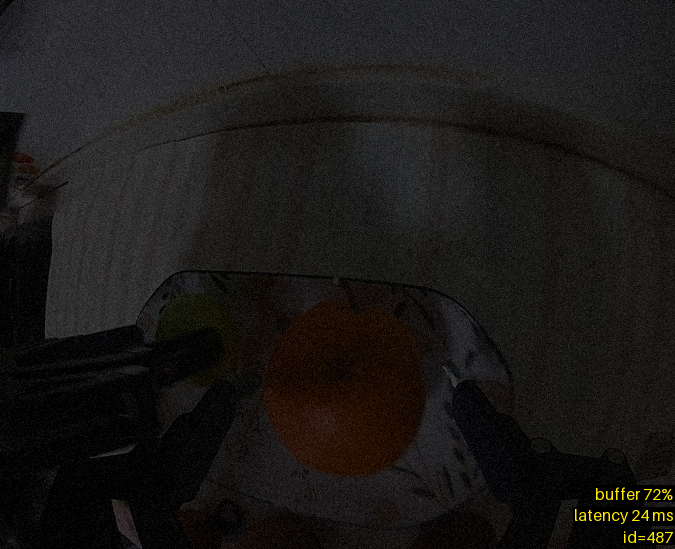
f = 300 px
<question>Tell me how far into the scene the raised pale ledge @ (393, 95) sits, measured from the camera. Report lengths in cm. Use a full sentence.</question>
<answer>By my estimate, the raised pale ledge @ (393, 95) is 16.7 centimeters from the camera.</answer>
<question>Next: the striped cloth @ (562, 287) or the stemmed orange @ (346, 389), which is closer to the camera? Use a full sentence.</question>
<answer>The nearer to the camera, of the striped cloth @ (562, 287) and the stemmed orange @ (346, 389), is the stemmed orange.</answer>
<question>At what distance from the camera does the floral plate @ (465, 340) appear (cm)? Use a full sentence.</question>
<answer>The distance between the camera and the floral plate @ (465, 340) comes out to 14.6 centimeters.</answer>
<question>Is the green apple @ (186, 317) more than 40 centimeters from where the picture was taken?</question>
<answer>nope</answer>
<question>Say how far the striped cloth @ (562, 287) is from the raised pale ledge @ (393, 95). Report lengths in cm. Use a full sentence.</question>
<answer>The distance from the striped cloth @ (562, 287) to the raised pale ledge @ (393, 95) is 16.5 centimeters.</answer>
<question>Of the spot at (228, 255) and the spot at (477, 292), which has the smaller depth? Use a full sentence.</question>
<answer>Between the spot at (228, 255) and the spot at (477, 292), the one that comes first in depth is the spot at (477, 292).</answer>
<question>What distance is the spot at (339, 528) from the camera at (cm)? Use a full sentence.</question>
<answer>From where the picture was taken, the spot at (339, 528) is about 16.8 centimeters away.</answer>
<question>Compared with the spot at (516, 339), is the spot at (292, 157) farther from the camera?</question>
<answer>yep</answer>
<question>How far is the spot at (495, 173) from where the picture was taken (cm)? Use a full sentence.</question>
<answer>The estimated depth of the spot at (495, 173) from the camera is 17.1 centimeters.</answer>
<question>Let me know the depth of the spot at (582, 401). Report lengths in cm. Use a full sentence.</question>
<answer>From where the picture was taken, the spot at (582, 401) is about 13.8 centimeters away.</answer>
